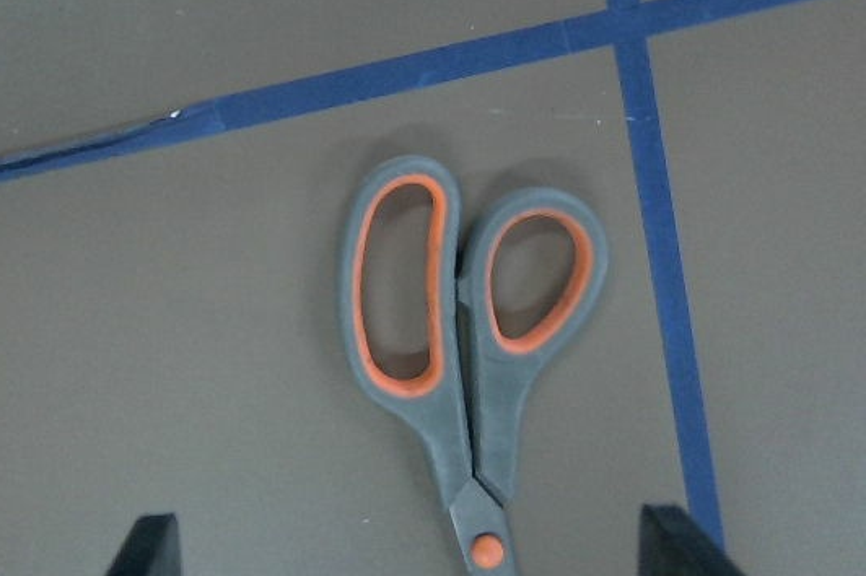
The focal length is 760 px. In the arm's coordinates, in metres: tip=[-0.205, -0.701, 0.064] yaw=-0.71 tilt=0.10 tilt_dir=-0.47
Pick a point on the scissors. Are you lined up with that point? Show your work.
Scissors: at (469, 445)
Going straight down, the gripper lands at: (368, 428)
Error right in the picture ≈ 0.029 m
Error up in the picture ≈ -0.005 m
Picture right, in the arm's axes = (cos(yaw), sin(yaw)) = (cos(-0.71), sin(-0.71)) = (0.758, -0.652)
Picture up, in the arm's axes = (-sin(yaw), cos(yaw)) = (0.652, 0.758)
Move = error right · picture right + error up · picture up = 0.029 · (0.758, -0.652) + (-0.005) · (0.652, 0.758) = (0.019, -0.023) m
Goal = tip + move = (-0.205, -0.701) + (0.019, -0.023) = (-0.186, -0.724) m
Distance to move = √(0.019² + (-0.023)²) = 0.030 m
Lined up (within 0.02 m)? 0.030 ≥ 0.02, so no
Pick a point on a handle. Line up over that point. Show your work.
Handle: at (427, 401)
Going straight down, the gripper lands at: (368, 428)
Error right in the picture ≈ 0.017 m
Error up in the picture ≈ 0.009 m
Picture right, in the arm's axes = (cos(yaw), sin(yaw)) = (cos(-0.71), sin(-0.71)) = (0.758, -0.652)
Picture up, in the arm's axes = (-sin(yaw), cos(yaw)) = (0.652, 0.758)
Move = error right · picture right + error up · picture up = 0.017 · (0.758, -0.652) + 0.009 · (0.652, 0.758) = (0.019, -0.004) m
Goal = tip + move = (-0.205, -0.701) + (0.019, -0.004) = (-0.186, -0.705) m
Distance to move = √(0.019² + (-0.004)²) = 0.019 m
Already lined up (within 0.02 m)? 0.019 < 0.02, so yes
